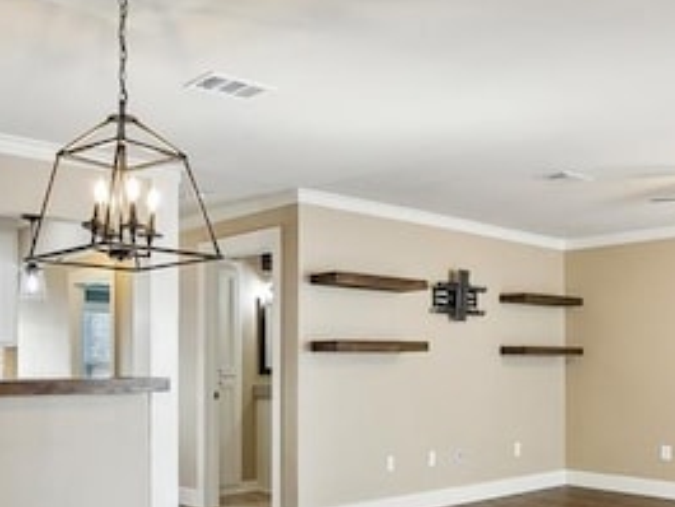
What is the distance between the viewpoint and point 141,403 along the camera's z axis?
14.9ft

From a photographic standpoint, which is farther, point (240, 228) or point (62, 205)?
point (240, 228)

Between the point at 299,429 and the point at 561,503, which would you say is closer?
the point at 299,429

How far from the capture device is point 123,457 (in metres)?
4.41

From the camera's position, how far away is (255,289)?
739 cm

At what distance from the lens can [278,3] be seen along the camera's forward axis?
2776mm

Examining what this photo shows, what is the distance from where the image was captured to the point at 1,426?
3891 millimetres

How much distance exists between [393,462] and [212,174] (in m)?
2.75

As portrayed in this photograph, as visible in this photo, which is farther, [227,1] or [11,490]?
[11,490]

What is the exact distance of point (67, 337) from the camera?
6.44 meters

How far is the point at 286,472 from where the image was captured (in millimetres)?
5516

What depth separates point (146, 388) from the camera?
14.8ft

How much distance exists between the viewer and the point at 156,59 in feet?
10.5

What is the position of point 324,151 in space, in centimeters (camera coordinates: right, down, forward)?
(-10, -58, 473)

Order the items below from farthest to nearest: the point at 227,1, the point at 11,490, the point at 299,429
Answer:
1. the point at 299,429
2. the point at 11,490
3. the point at 227,1

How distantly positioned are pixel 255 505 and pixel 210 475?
19.3 inches

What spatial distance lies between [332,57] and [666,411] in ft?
18.2

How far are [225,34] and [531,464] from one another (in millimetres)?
5926

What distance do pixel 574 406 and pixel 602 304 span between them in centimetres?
104

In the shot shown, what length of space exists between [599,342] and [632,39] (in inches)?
204

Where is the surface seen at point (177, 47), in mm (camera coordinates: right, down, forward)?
(-638, -788, 3073)

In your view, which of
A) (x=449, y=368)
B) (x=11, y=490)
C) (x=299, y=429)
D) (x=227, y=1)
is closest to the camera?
(x=227, y=1)

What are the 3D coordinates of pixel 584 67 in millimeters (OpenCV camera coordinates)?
(986, -741, 3539)
